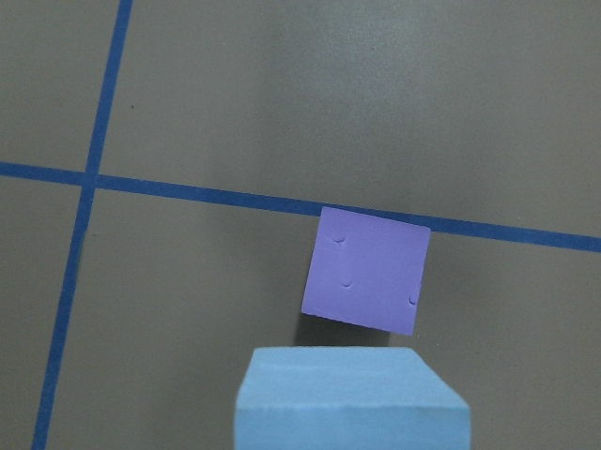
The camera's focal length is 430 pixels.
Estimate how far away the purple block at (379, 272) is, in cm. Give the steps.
Real size ≈ 6.0 cm
Opposite edges: (312, 259), (421, 281)
Size in the image = √((421 - 312)² + (281 - 259)²) = 111 px
Distance = focal length × real size / size in the image = 430 × 6.0 / 111 = 23.2 cm
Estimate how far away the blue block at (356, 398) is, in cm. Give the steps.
Real size ≈ 5.4 cm
Opposite edges: (238, 398), (460, 398)
Size in the image = 460 - 238 = 222 px
Distance = focal length × real size / size in the image = 430 × 5.4 / 222 = 10.5 cm
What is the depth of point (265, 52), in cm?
31.2
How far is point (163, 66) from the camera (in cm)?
31.5
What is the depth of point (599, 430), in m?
0.278
